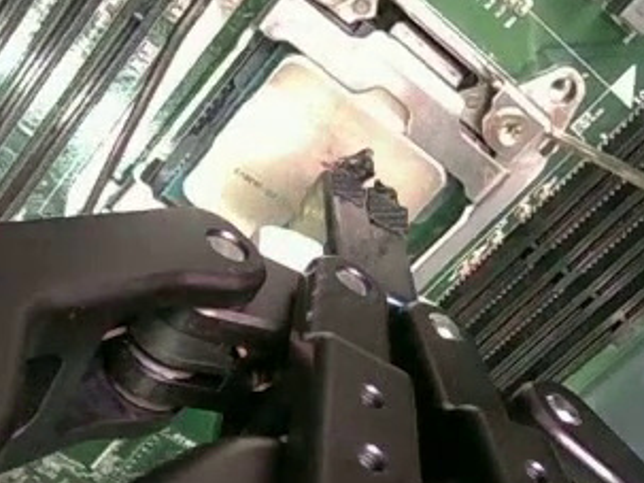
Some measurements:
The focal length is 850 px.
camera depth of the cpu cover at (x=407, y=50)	6.4 in
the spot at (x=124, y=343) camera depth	4.4 in
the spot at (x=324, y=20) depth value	6.1 in
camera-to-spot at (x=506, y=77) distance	6.7 in
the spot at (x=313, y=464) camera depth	3.2 in
